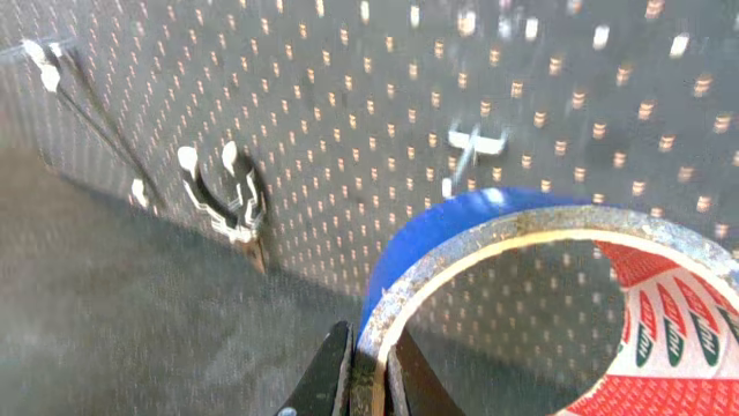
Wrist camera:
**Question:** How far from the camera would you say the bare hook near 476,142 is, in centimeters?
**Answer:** Around 20.8 centimeters

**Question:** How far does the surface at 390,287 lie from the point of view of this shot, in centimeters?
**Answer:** Around 7.6 centimeters

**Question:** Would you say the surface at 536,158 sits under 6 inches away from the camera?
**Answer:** No

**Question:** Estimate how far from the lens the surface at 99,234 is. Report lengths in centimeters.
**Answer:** Around 49.7 centimeters

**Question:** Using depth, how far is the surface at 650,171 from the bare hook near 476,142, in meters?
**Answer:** Around 0.081 meters

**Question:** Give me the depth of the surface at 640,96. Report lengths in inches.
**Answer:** Around 6.1 inches

